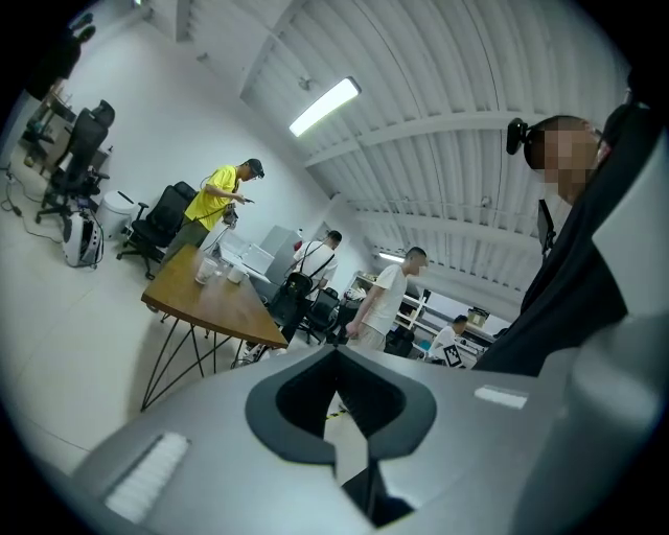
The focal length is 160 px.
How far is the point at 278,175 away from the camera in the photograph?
247.6 centimetres

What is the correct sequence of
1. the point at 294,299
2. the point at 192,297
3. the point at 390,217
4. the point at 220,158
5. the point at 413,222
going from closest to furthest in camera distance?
1. the point at 192,297
2. the point at 294,299
3. the point at 220,158
4. the point at 413,222
5. the point at 390,217

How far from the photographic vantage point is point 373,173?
6.480 feet

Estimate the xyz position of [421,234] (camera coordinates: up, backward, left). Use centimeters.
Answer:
(61.7, -292.7, -179.1)

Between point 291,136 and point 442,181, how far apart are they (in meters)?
2.58

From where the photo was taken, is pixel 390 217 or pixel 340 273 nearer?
pixel 390 217

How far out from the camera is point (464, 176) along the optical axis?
1395mm

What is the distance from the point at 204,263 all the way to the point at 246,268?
1.02 meters

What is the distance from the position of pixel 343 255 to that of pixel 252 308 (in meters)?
3.14

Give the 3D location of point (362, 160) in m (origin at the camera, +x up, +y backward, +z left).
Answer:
(1.613, -2.150, -0.443)

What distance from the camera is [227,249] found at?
176.4 centimetres

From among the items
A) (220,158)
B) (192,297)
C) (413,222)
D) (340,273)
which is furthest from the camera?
(340,273)

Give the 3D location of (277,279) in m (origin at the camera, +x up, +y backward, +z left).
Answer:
(-0.228, -2.372, 0.869)

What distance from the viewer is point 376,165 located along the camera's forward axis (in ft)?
6.75

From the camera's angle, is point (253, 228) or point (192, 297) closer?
point (192, 297)

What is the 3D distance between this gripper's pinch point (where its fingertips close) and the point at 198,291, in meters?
0.74

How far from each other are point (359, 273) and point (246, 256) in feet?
10.33

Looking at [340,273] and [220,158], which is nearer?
[220,158]

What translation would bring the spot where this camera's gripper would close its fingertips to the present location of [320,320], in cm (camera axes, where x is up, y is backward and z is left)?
(-110.8, -307.9, 28.0)

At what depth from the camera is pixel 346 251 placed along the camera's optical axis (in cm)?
386.3

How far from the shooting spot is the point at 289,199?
8.952 ft

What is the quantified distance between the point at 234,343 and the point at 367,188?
3084 millimetres

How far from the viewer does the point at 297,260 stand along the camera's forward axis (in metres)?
1.75

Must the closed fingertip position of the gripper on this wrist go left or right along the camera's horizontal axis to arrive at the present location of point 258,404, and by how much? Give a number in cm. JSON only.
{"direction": "left", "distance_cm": 4.1}

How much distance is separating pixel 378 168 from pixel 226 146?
7.748ft

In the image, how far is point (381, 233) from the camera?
3.84 metres

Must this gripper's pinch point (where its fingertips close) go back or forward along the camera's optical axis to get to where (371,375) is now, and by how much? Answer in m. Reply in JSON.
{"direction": "back", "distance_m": 0.038}
